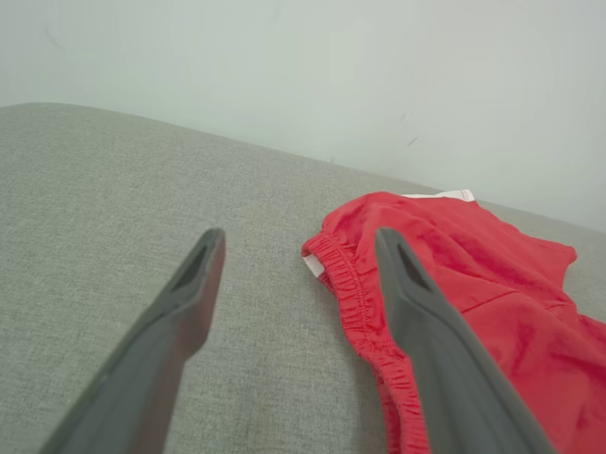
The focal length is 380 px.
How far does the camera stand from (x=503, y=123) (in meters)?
0.589

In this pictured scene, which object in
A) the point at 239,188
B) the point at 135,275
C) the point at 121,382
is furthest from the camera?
the point at 239,188

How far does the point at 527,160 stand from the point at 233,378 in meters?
0.626

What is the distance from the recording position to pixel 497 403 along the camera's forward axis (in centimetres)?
6.0

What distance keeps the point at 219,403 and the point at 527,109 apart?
2.020 feet

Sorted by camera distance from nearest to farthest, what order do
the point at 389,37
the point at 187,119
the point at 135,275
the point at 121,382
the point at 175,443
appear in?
the point at 121,382 < the point at 175,443 < the point at 135,275 < the point at 389,37 < the point at 187,119

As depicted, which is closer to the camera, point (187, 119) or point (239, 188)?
point (239, 188)

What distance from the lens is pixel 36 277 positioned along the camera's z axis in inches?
8.22

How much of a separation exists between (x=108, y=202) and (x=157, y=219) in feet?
0.133

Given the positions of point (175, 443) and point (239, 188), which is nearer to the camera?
point (175, 443)

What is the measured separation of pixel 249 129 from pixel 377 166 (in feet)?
0.721

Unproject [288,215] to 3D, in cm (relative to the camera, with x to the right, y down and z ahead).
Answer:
(-1.3, -1.0, 31.2)

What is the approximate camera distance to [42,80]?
524mm

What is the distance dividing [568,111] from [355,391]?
605 mm

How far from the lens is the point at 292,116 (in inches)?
22.41

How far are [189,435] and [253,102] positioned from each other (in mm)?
476

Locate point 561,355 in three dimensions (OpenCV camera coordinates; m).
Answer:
(0.163, 0.081, 0.241)

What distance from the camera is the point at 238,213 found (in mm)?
296

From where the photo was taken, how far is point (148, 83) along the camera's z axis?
533 millimetres

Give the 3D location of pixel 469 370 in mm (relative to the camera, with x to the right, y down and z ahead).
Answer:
(28, 24, 65)

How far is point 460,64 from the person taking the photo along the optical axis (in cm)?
53.4

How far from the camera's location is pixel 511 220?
1.472 feet

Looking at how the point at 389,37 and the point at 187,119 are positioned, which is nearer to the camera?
the point at 389,37
